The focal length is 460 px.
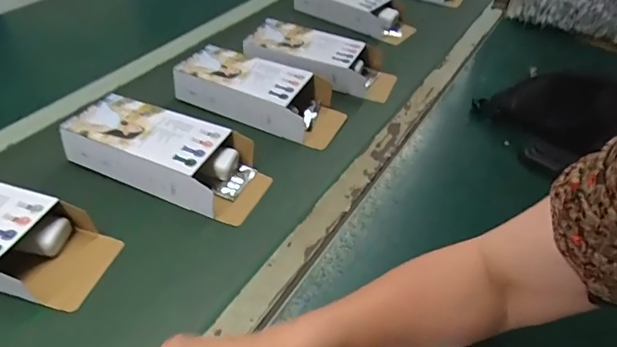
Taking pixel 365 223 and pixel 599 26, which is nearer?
pixel 365 223

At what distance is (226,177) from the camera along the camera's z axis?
1.954 ft

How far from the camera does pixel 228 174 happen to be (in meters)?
0.60

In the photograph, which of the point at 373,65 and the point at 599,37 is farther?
the point at 599,37

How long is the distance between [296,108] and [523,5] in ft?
2.33

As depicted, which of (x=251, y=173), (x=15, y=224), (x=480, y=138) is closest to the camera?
(x=15, y=224)

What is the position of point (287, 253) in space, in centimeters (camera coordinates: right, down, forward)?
(-2.3, 9.0, 52.2)

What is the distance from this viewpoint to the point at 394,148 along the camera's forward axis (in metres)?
0.68

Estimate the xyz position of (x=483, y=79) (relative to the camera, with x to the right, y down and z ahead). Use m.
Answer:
(0.344, -0.186, 0.911)

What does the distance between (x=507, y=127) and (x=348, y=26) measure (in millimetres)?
453

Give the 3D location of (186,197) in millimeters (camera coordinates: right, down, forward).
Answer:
(-149, 29, 561)

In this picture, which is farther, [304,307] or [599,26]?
[599,26]

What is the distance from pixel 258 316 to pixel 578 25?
1.00 m

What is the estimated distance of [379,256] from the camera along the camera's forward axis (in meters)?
0.54

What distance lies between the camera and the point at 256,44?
0.80m

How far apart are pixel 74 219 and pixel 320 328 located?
32.5cm

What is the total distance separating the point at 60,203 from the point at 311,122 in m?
0.37

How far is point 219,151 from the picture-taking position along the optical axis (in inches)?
23.80

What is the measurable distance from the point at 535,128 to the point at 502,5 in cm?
62.3

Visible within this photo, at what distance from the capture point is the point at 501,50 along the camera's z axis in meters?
1.10

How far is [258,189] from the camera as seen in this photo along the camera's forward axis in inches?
23.73

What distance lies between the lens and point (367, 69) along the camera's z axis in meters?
0.86

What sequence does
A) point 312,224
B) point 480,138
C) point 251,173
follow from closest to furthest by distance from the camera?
point 312,224, point 251,173, point 480,138
